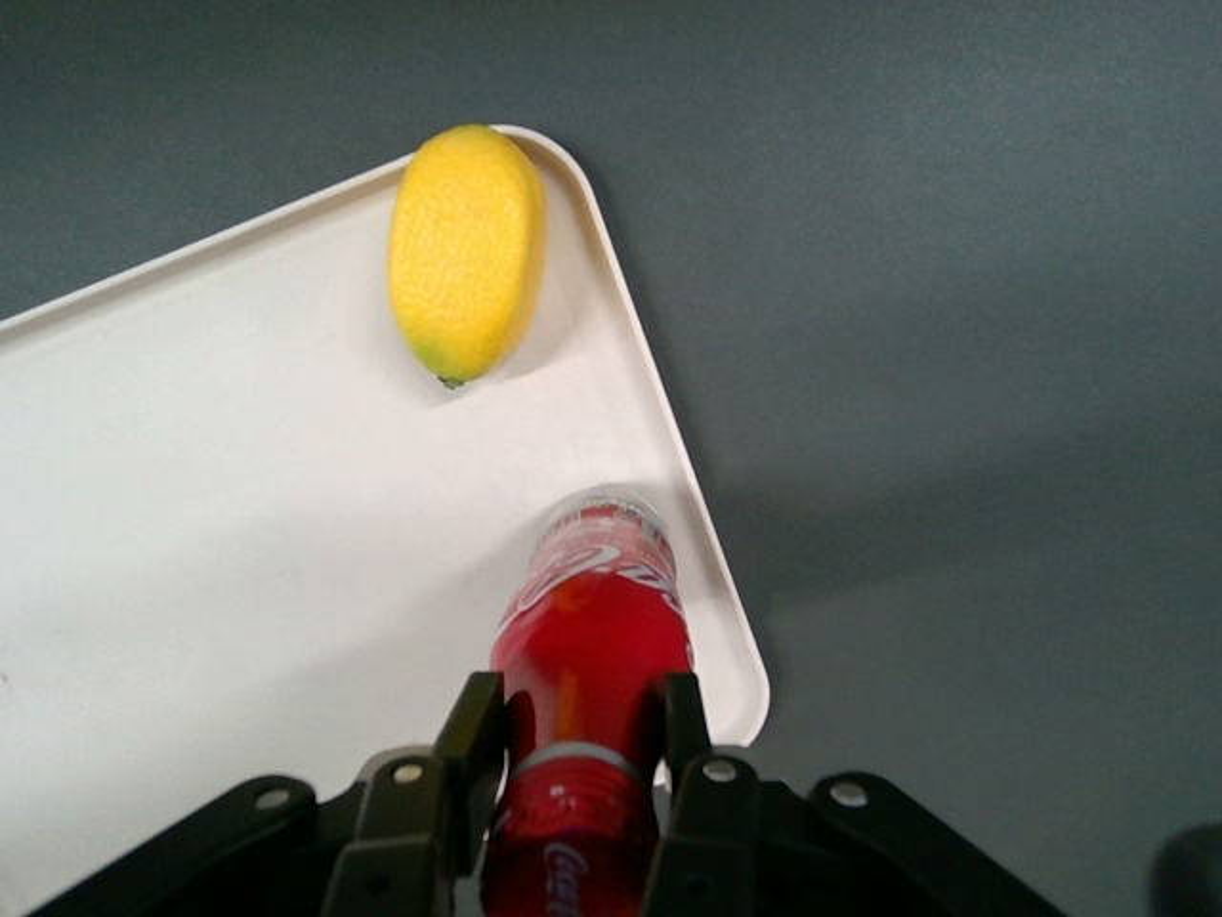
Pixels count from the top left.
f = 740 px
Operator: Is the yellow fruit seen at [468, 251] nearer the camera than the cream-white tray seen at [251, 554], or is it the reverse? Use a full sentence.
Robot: The yellow fruit seen at [468, 251] and the cream-white tray seen at [251, 554] differ in depth, and the closer of them is the yellow fruit.
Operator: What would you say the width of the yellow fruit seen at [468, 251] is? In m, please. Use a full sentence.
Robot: For the yellow fruit seen at [468, 251], the width is 0.048 m.
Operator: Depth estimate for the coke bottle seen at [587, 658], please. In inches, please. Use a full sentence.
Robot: The coke bottle seen at [587, 658] is at a depth of 5.7 in.
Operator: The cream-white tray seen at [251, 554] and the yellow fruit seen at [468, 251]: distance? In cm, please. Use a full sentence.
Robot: A string stretched from the cream-white tray seen at [251, 554] to the yellow fruit seen at [468, 251] would measure 15.6 cm.
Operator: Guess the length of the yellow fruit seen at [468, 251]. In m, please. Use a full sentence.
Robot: Taking its longest dimension, the yellow fruit seen at [468, 251] measures about 0.079 m.
